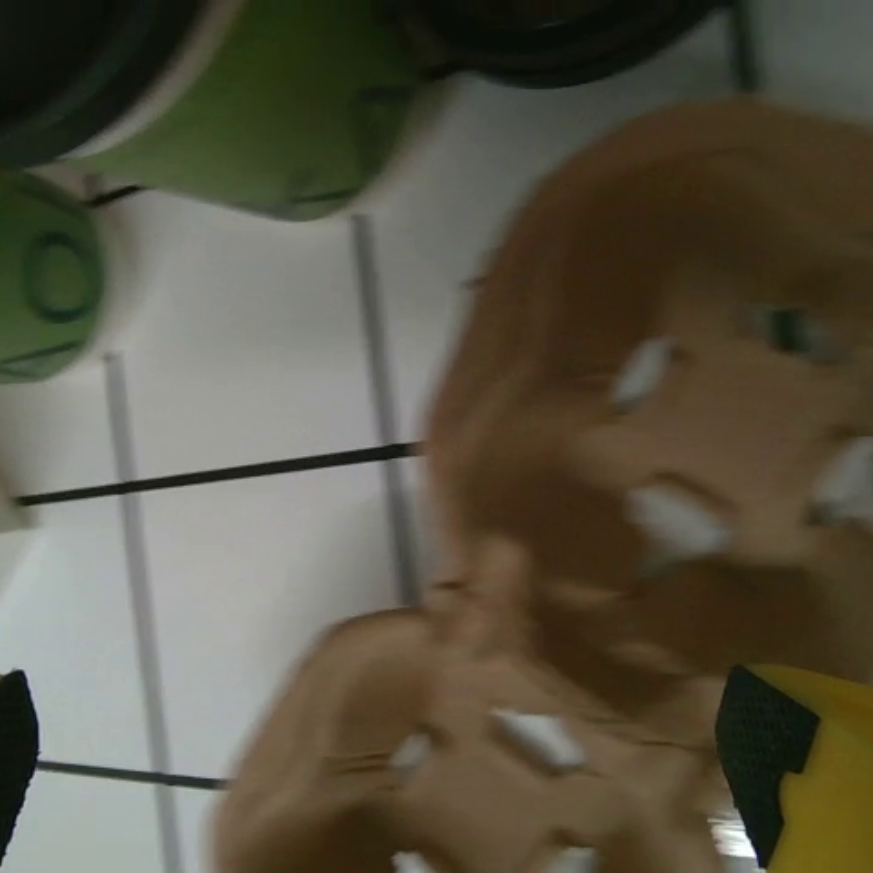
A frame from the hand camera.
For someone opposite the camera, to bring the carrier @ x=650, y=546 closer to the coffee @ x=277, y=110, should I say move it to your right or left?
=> Right
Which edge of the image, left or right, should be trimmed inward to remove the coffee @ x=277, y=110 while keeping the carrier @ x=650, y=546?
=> Left
